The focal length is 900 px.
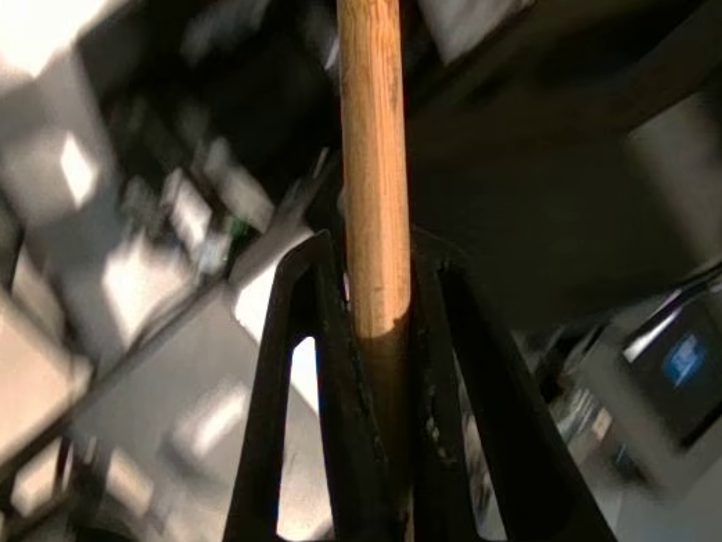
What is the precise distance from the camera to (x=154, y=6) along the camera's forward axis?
27.74 inches

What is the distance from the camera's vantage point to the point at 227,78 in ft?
2.512

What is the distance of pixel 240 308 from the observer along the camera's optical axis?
473 mm

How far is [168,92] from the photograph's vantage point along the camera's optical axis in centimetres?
73.8

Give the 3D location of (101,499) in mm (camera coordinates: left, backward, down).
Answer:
(137, -464, 119)

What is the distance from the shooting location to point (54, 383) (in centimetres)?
106.7

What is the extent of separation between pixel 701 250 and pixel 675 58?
64mm

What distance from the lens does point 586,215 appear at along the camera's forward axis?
13.66 inches

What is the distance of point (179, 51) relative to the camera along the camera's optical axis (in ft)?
2.392

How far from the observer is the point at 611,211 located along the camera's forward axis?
33.4 centimetres

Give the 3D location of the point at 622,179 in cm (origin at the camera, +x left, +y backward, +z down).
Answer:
(-8.8, -32.0, -3.1)

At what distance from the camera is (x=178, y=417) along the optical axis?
0.473 meters

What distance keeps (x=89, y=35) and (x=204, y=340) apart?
1.075 feet

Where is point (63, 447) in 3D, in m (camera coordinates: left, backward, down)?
(0.155, -0.457, 0.090)
